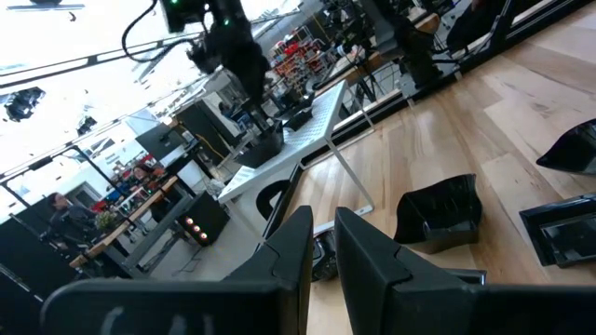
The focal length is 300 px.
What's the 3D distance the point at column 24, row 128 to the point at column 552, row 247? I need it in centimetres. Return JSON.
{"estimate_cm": 466}
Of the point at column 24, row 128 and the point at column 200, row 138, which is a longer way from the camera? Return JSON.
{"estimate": "point at column 200, row 138"}
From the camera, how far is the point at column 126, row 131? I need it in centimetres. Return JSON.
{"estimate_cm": 393}
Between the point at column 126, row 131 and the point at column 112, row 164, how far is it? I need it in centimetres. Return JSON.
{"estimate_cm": 49}
